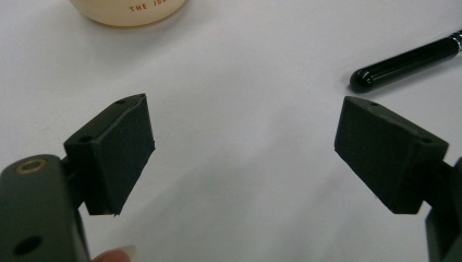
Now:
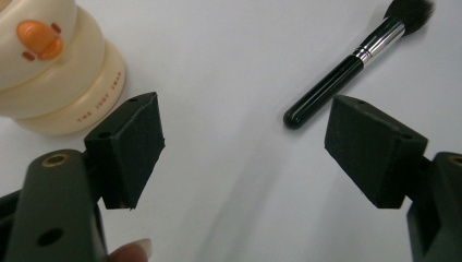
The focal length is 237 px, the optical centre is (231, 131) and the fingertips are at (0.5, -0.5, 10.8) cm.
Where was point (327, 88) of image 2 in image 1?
[405, 67]
